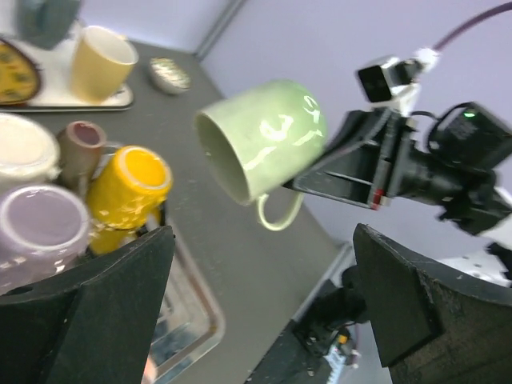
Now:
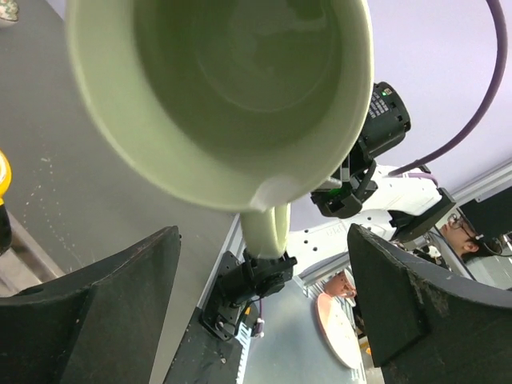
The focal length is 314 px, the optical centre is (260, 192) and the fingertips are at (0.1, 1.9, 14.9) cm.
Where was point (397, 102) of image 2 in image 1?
[486, 119]
